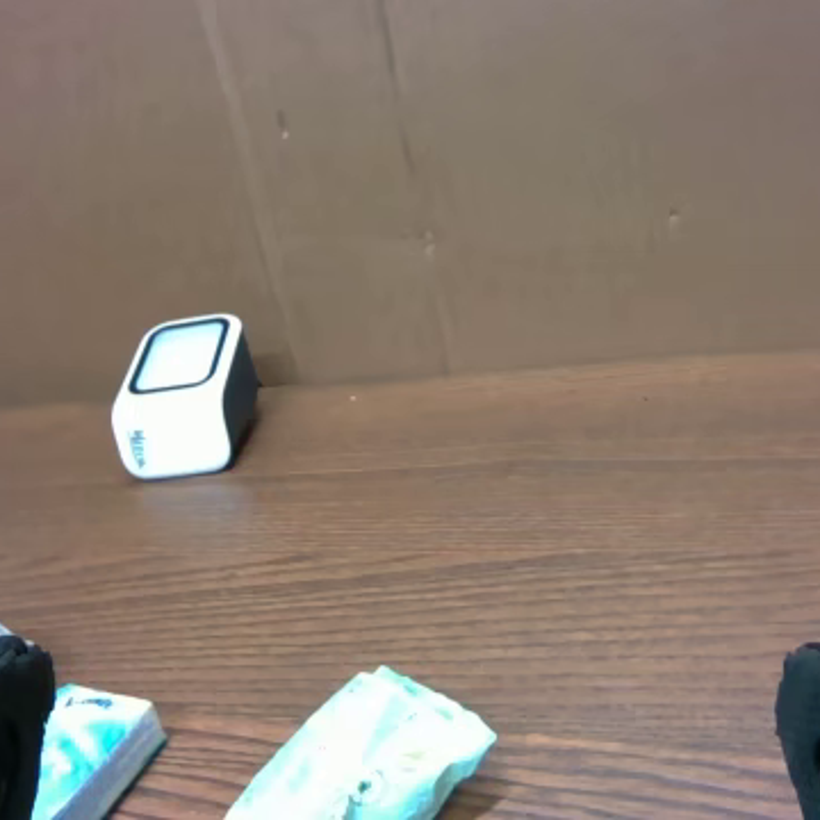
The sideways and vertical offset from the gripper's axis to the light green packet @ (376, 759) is 2cm left and 16cm down.
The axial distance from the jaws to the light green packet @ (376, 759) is 12cm.
